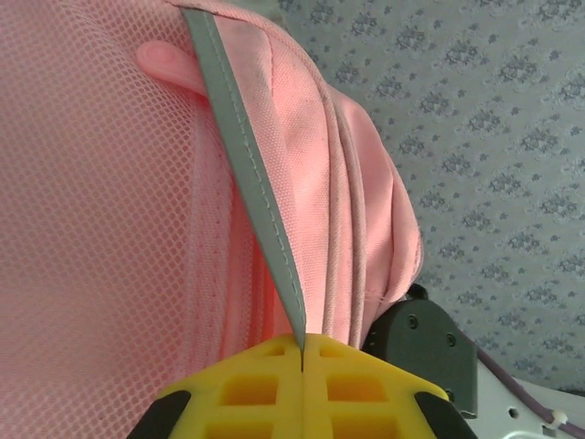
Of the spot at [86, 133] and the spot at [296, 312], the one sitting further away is the spot at [86, 133].
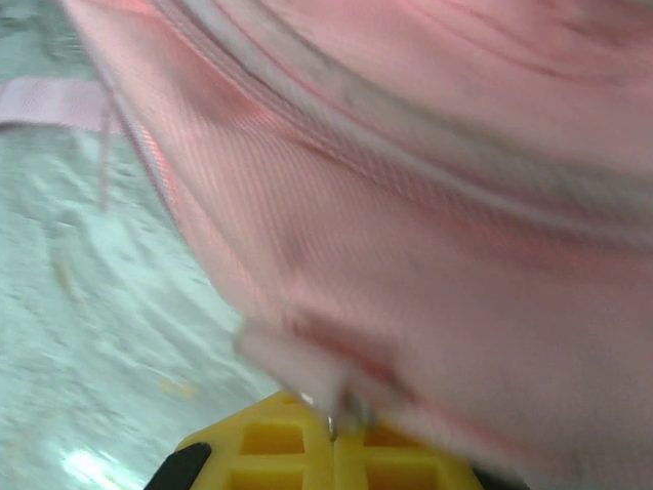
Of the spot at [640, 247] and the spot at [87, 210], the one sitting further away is the spot at [87, 210].
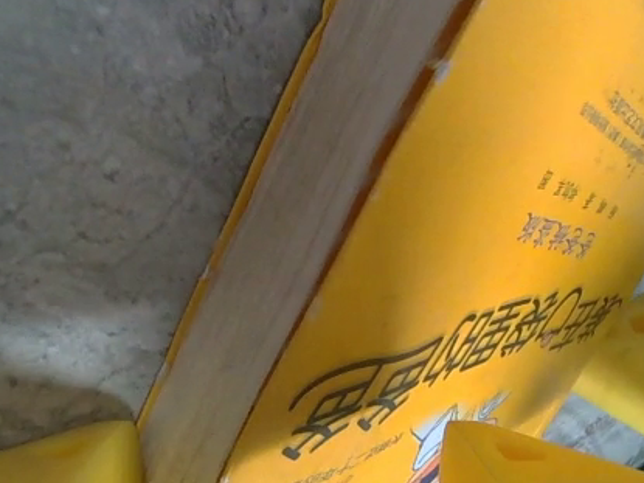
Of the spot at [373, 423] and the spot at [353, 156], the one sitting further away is the spot at [373, 423].
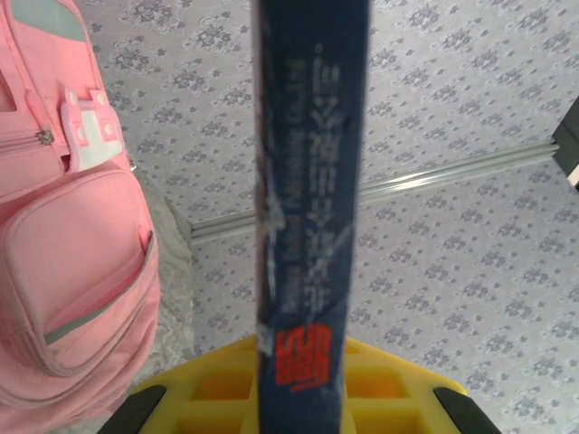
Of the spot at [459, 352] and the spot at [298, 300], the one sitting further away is the spot at [459, 352].
